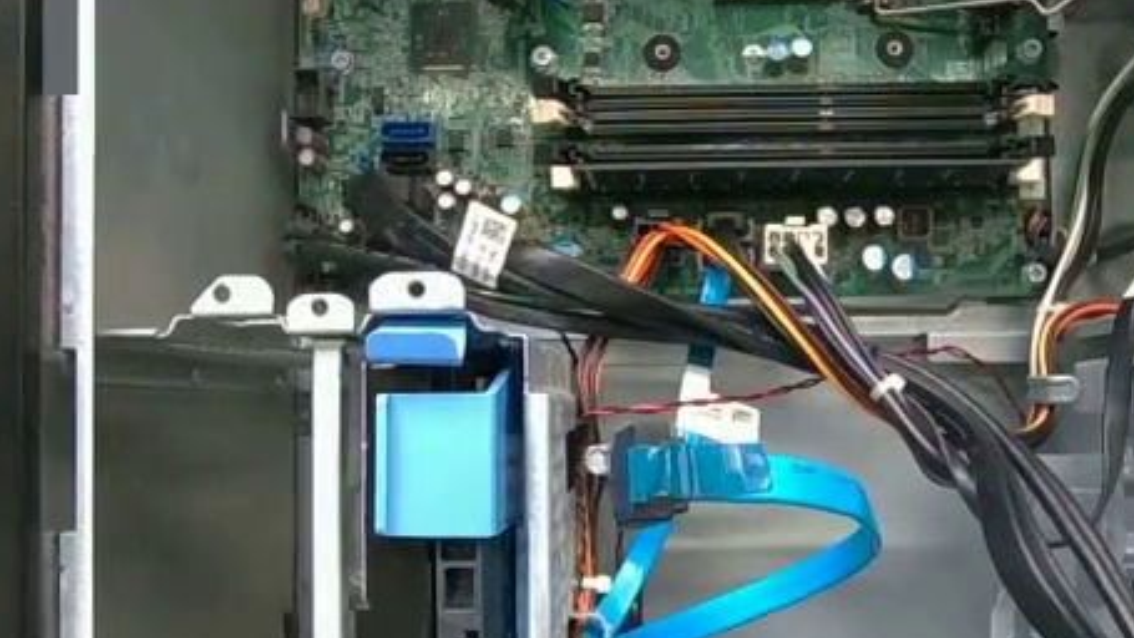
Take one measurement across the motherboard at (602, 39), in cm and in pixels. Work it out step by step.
True size ~ 24.1 cm
Endpoints: (300, 39), (1050, 39)
Size in pixels = 1050 - 300 = 750 px
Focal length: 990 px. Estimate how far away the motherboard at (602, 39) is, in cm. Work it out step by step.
Depth = focal length * true size / size in pixels = 990 * 24.1 / 750 = 31.8 cm
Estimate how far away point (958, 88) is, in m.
0.31
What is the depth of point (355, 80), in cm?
32.0
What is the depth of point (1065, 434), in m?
0.28
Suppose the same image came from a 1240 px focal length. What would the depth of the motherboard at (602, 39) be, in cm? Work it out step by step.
Depth = focal length * true size / size in pixels = 1240 * 24.1 / 750 = 39.8 cm
